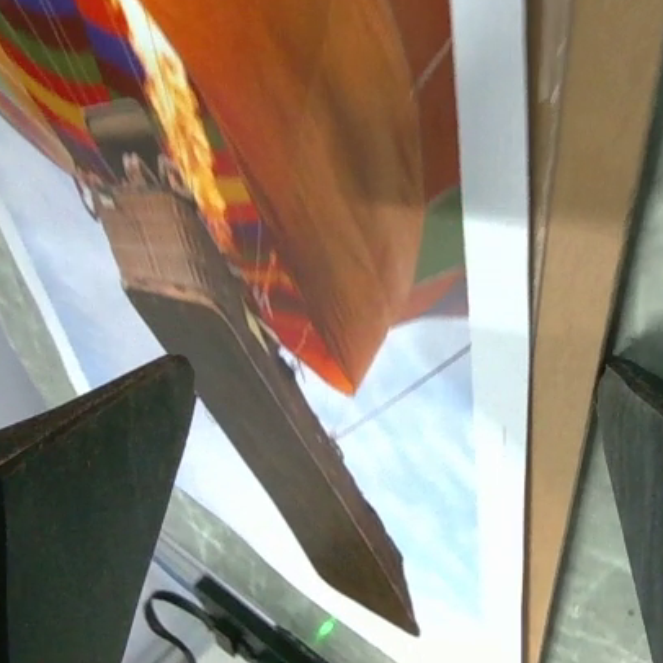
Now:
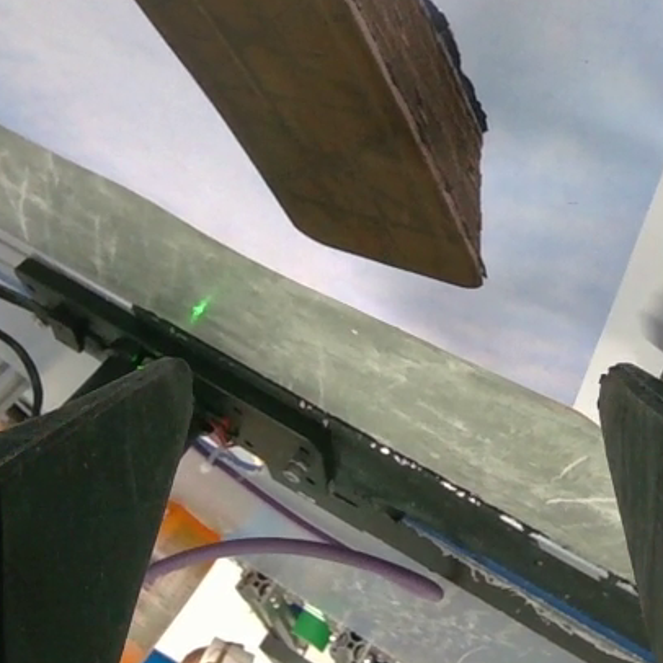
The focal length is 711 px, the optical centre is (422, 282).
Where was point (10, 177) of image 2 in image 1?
[198, 524]
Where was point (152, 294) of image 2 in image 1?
[289, 617]
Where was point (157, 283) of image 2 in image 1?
[292, 610]
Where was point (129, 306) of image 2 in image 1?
[273, 624]
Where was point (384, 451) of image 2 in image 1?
out of view
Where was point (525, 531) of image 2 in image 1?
out of view
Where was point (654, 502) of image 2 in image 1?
on the gripper
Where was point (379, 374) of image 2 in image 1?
out of view
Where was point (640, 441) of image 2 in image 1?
on the gripper
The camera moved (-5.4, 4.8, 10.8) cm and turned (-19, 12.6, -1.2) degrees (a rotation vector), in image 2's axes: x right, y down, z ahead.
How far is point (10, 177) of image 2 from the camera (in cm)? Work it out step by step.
In image 1: (198, 524)
Lens distortion: small
Without the rotation = (198, 524) rotated by (19, -12.6, 1.2) degrees = (25, 283)
Disparity in y = 283 - 177 = 106 px
Pixels from centre = 283 - 282 = 1 px
Depth = (focal length · move down - pixels from centre · move ahead) / disparity = (711 · 4.8 - 1 · 10.8) / 106 = (3412.8 - 10.8) / 106 = 3402 / 106 = 32.1 cm
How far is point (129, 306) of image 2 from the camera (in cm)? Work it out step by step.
In image 1: (273, 624)
Lens distortion: small
Without the rotation = (273, 624) rotated by (19, -12.6, 1.2) degrees = (117, 374)
Disparity in y = 374 - 306 = 68 px
Pixels from centre = 374 - 282 = 92 px
Depth = (focal length · move down - pixels from centre · move ahead) / disparity = (711 · 4.8 - 92 · 10.8) / 68 = (3412.8 - 993.6) / 68 = 2419.2 / 68 = 35.6 cm
